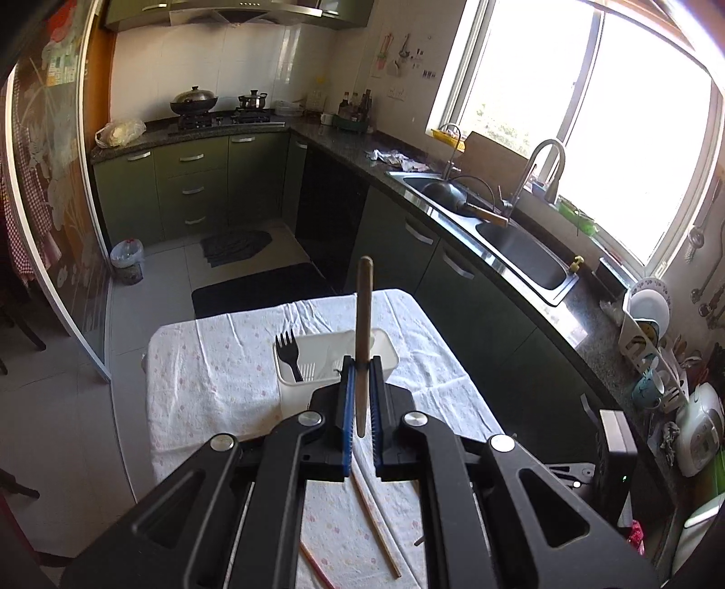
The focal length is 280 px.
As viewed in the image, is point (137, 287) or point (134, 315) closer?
point (134, 315)

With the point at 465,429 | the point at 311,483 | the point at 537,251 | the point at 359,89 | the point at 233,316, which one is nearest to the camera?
the point at 311,483

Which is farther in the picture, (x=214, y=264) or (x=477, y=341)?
(x=214, y=264)

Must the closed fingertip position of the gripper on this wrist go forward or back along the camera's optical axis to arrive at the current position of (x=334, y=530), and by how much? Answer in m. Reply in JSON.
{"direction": "forward", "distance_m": 0.155}

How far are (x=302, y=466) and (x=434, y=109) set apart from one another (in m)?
1.706

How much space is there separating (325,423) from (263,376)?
15.92 inches

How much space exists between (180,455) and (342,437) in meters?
0.395

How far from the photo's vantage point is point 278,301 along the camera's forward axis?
1488 millimetres

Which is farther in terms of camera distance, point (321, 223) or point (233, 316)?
point (321, 223)

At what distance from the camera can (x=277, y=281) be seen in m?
1.604

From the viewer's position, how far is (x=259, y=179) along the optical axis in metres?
1.652

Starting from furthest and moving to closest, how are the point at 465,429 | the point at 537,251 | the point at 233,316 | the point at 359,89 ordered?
the point at 359,89
the point at 537,251
the point at 233,316
the point at 465,429

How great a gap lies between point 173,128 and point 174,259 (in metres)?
0.869

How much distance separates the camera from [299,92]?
5.851 ft

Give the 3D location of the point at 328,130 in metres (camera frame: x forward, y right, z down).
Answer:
(1.536, -0.200, -1.052)

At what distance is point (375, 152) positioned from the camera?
1192 mm

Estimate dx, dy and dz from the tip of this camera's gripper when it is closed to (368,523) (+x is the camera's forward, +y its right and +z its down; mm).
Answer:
(171, 12, 287)

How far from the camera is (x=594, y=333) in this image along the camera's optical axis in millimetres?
623

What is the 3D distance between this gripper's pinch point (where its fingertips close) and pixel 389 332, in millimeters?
452

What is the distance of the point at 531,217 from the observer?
1.051m

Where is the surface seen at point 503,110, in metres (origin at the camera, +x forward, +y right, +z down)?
(1.067, 0.744, -0.969)

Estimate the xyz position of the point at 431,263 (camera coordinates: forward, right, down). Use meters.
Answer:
(0.912, 0.240, -0.111)

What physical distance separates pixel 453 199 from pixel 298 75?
5.770 ft

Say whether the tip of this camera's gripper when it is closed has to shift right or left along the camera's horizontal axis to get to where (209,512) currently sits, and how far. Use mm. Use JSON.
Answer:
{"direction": "left", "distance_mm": 33}

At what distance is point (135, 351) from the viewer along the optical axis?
1047mm

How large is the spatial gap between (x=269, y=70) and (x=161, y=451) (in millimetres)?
2339

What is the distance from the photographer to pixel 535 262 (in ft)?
3.143
